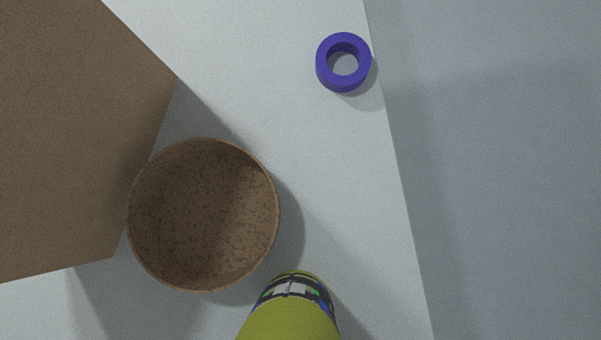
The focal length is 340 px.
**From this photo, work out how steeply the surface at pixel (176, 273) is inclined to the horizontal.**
86 deg

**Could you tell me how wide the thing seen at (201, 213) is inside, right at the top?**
117 millimetres

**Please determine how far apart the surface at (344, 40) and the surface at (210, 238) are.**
218 millimetres

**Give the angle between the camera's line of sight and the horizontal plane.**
83 deg

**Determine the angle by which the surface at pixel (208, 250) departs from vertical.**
90 deg

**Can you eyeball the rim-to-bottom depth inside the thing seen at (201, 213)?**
48 millimetres

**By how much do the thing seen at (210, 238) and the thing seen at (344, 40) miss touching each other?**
95 millimetres

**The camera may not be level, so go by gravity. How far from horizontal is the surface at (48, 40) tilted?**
90 deg

